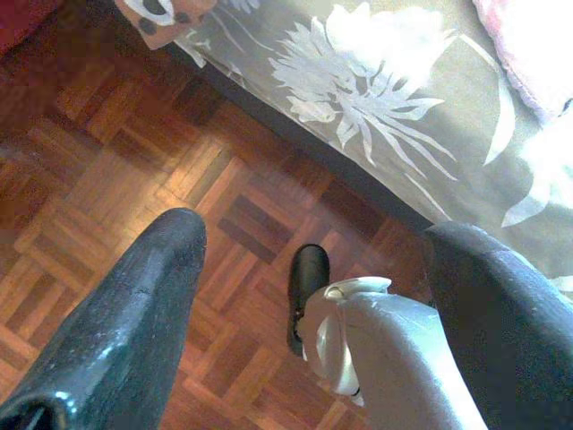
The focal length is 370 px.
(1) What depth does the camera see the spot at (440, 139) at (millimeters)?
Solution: 302 millimeters
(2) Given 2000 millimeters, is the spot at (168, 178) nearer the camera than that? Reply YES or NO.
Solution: YES
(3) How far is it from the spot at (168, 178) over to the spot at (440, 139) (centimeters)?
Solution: 50.5 centimeters
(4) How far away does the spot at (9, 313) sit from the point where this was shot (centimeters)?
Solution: 65.1 centimeters
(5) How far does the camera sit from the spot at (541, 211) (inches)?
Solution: 11.7 inches
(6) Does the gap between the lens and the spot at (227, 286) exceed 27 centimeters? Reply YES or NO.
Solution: YES
